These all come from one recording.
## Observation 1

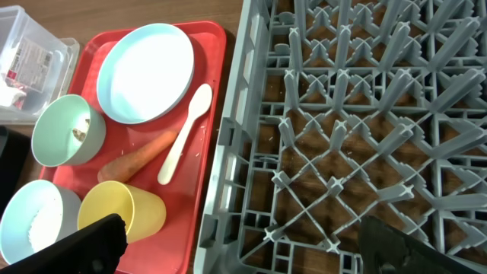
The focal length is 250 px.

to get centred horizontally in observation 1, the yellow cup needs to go right.
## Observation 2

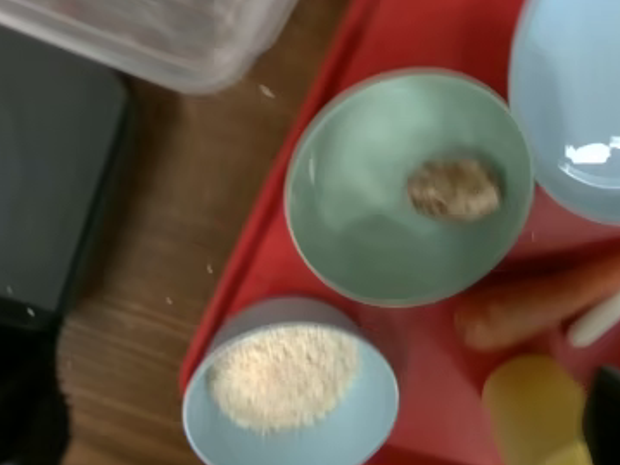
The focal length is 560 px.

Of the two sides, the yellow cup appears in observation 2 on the right.
